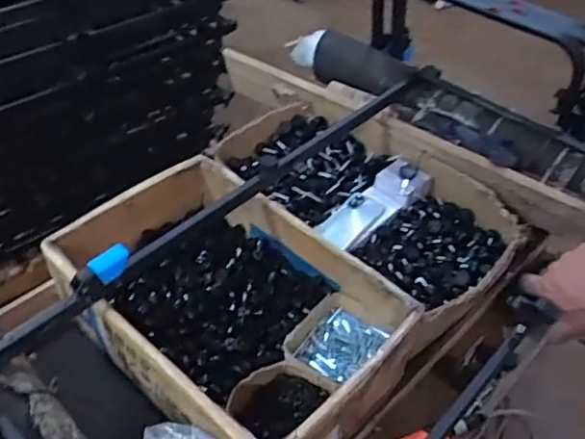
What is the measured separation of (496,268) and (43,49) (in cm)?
123.3

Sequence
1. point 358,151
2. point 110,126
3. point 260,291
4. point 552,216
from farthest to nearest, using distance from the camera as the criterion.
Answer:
point 110,126 > point 358,151 > point 552,216 > point 260,291

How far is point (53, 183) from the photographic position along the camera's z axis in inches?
73.45

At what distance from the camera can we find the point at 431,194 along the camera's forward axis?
47.65 inches

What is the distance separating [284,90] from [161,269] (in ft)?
1.682

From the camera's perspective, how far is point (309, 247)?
39.71 inches

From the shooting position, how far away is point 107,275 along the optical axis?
0.833 meters

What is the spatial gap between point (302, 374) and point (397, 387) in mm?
184

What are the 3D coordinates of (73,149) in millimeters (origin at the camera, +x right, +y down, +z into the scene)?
(-657, -209, 1797)

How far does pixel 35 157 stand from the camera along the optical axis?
5.756 ft

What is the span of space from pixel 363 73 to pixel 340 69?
0.057 metres

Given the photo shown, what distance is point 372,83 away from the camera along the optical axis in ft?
4.781

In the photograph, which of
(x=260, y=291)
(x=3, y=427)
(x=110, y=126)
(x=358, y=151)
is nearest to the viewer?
(x=3, y=427)

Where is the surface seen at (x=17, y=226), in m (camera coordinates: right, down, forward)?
(-0.897, 0.024, 1.955)

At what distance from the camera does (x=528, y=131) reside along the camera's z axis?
1170mm

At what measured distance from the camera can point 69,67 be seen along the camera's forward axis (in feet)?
5.273

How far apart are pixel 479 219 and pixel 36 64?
3.790ft

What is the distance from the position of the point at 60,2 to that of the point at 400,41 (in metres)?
0.864

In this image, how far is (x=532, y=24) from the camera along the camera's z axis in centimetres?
113.0

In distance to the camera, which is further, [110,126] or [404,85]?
[110,126]

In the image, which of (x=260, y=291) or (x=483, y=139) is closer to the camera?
(x=260, y=291)

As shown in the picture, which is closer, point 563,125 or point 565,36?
point 565,36

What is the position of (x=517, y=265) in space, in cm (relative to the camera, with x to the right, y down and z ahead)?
(44.8, 9.1, 119.5)
